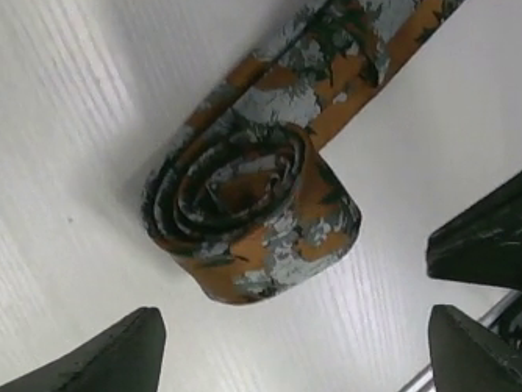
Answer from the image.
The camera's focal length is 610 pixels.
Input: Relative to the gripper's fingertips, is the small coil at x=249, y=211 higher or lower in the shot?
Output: higher
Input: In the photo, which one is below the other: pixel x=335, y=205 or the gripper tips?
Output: the gripper tips
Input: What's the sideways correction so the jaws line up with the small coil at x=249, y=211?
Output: left 0.015 m
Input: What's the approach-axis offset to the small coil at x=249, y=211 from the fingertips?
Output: 0.078 m
